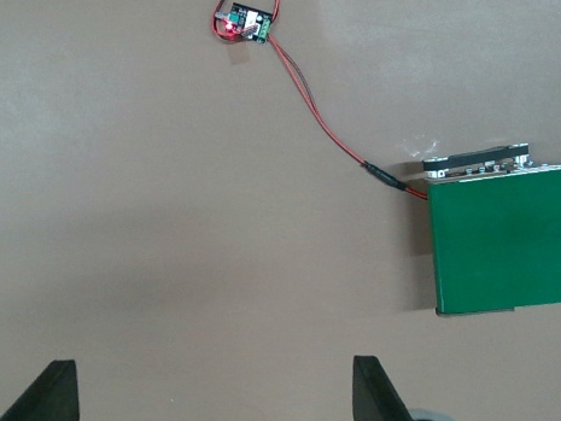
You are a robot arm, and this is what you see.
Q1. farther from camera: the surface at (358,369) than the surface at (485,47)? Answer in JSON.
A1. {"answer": false}

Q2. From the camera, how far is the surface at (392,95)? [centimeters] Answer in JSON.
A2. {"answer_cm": 56.1}

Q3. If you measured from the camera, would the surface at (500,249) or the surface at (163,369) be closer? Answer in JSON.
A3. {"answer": "surface at (500,249)"}

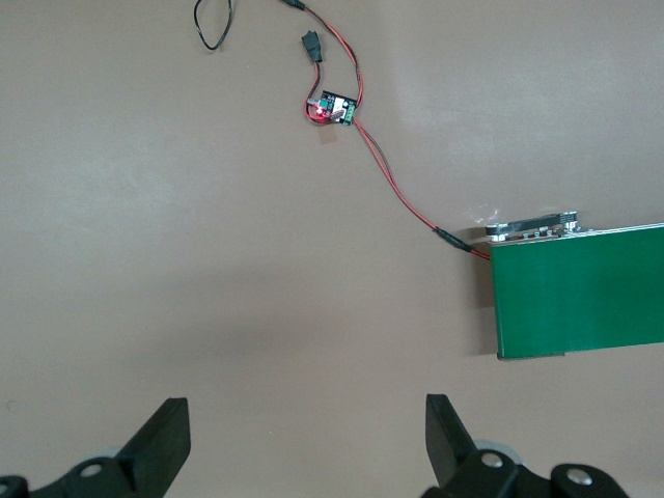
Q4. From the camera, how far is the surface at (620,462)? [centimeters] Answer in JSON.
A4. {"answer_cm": 60.4}

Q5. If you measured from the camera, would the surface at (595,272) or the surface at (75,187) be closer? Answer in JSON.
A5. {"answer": "surface at (595,272)"}

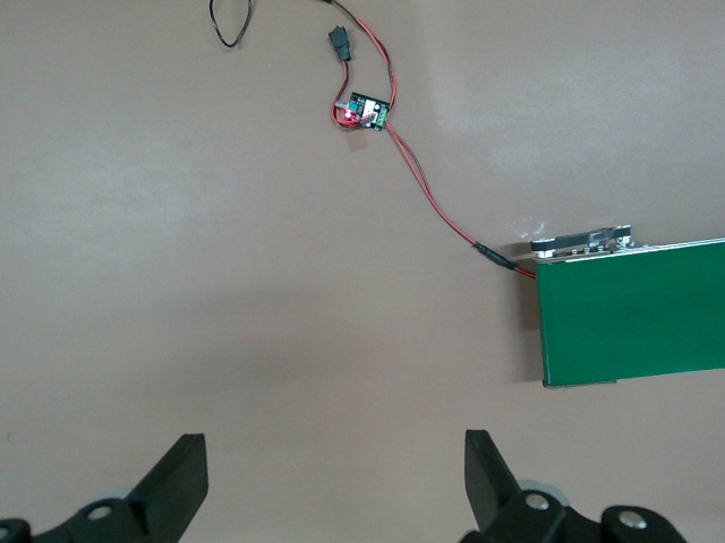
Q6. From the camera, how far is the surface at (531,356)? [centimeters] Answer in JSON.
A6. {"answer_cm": 58.6}

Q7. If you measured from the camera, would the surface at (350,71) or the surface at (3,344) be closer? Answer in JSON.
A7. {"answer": "surface at (350,71)"}

